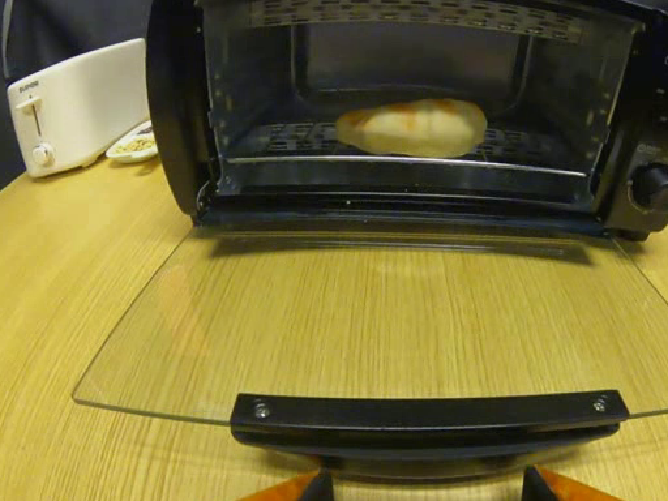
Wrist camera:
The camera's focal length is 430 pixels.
So how far away from us is point <454, 291> in this picture?
19.8cm
Point <626, 324> — depth?
16.5cm
I need to know if point <269, 341> is closer than 10cm to the camera. Write 1 for yes and 0 for no.
0
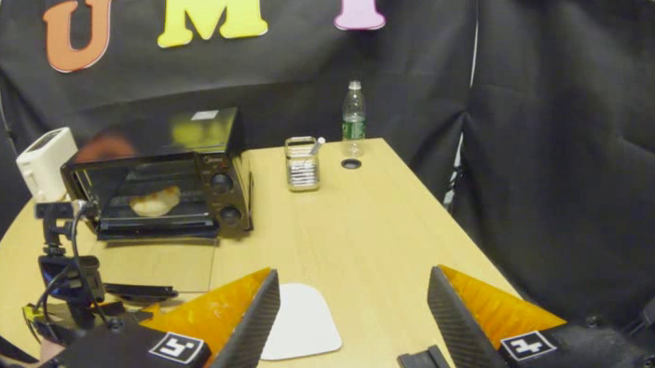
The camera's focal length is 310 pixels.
So how far away from us is point <123, 197> in this picture?
53.5cm
Point <569, 208> — depth?
70.3cm
I need to know if point <501, 105> is closer than 200cm to the camera. Write 1 for yes and 0 for no.
1
